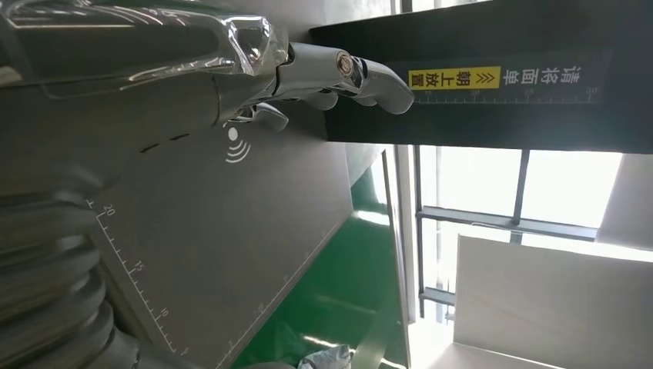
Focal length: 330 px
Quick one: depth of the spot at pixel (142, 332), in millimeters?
It's 232mm away.
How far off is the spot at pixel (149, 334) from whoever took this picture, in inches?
Roughly 9.2in from the viewpoint.
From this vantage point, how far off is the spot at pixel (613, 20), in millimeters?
About 252mm from the camera.
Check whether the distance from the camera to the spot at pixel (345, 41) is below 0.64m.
yep
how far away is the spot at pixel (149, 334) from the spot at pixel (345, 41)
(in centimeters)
33.7cm
